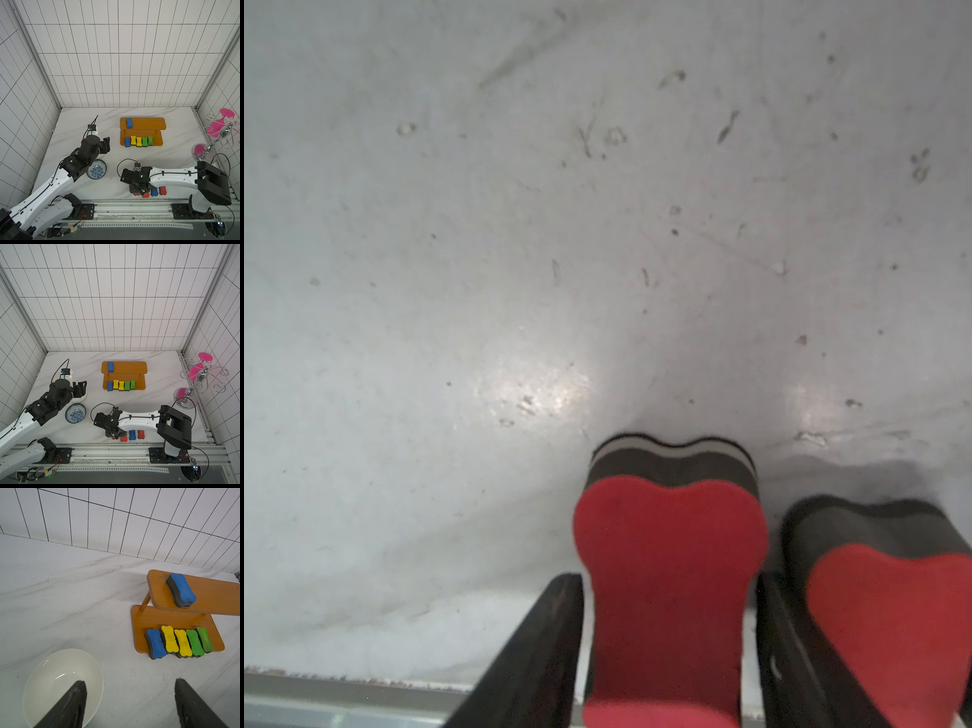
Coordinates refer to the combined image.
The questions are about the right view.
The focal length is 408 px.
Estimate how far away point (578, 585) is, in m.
0.090
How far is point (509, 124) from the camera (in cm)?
7.7
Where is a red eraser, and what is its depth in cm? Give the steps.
Pixel: (670, 604)
Edges: (591, 581), (751, 581)
Apparent size = 751 - 591 = 160 px
True size ≈ 3.2 cm
Depth = focal length × true size / apparent size = 408 × 3.2 / 160 = 8.2 cm
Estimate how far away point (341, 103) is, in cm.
7.8
